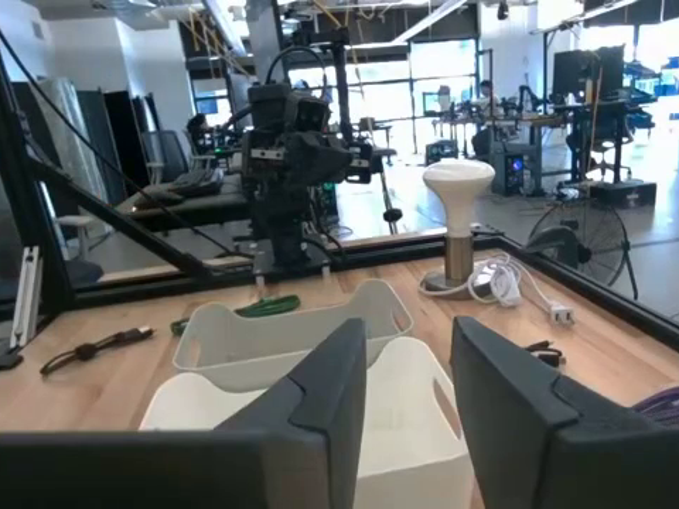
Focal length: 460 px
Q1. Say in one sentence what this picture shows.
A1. A robot gripper's dark fingers reach over a wooden table holding two pale bins, some cables and a white-topped lamp, with a workshop behind.

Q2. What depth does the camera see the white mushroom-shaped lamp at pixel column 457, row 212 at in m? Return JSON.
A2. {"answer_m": 0.59}

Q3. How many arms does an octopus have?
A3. Eight arms

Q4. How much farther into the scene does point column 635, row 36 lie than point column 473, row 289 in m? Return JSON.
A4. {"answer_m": 3.96}

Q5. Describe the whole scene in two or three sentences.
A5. A wooden table with a black frame around it holds two pale bins, several bundles of cable and a white-topped object on a metallic base. A dark robot arm stands at the far side of the table, and dark gripper fingers fill the front of the view. Behind is a bright, open workspace with large windows, chairs, desks, computer equipment and a floor fan.

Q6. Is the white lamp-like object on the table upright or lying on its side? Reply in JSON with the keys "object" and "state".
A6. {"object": "white lamp-like object", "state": "upright"}

